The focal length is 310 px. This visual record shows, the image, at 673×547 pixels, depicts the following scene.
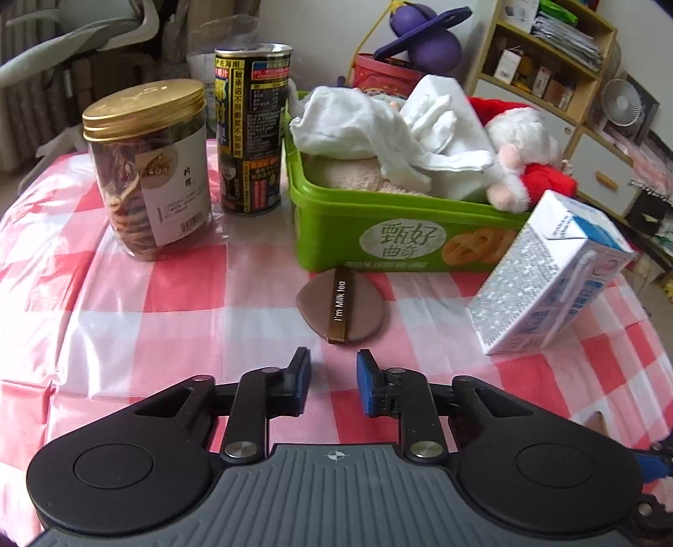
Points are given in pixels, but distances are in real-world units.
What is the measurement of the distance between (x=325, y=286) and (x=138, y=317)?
4.60 inches

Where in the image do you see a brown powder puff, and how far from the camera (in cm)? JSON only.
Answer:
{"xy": [342, 305], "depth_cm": 18.0}

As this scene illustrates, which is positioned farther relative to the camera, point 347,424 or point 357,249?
point 357,249

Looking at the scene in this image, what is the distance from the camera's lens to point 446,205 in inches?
6.69

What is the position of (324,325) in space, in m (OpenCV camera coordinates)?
(-0.007, 0.022, 0.175)

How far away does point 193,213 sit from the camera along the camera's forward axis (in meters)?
0.190

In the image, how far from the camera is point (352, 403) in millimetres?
152

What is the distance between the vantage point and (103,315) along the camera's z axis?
156 millimetres

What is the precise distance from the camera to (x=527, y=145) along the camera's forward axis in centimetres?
17.5

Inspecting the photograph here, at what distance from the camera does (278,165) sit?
22.1 cm

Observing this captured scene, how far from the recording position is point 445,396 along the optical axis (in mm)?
90

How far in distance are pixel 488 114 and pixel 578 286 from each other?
141 mm

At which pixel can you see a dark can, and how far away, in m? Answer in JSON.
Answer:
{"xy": [253, 126], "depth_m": 0.182}

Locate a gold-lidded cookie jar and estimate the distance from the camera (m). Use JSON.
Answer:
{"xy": [149, 168], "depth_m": 0.145}

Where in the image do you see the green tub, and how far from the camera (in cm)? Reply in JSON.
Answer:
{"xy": [404, 242], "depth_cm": 19.3}

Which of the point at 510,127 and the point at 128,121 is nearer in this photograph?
the point at 128,121

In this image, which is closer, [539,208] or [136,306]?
[539,208]

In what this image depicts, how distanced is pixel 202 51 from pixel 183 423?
109.1 cm

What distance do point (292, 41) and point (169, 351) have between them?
1.216 metres

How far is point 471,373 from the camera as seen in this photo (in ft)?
0.564

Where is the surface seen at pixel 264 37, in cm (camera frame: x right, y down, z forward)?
(-27.3, -94.9, 91.2)

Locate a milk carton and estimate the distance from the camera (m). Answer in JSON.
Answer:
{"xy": [551, 274], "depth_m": 0.131}

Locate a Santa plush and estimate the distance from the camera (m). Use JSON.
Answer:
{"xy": [522, 164], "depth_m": 0.172}
